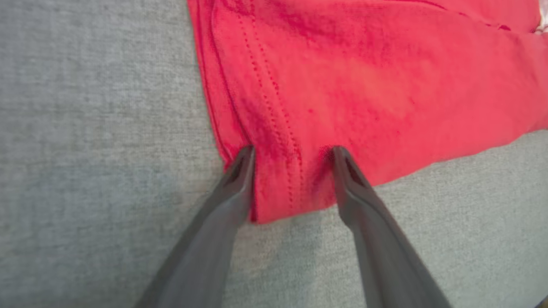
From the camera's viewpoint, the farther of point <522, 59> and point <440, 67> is point <522, 59>.
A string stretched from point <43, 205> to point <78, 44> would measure 5.0 cm.
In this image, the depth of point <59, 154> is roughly 7.4 cm.
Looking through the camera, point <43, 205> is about 7.3 cm away.
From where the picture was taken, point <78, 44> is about 7.6 cm away.
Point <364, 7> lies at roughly 10.1 cm from the camera.
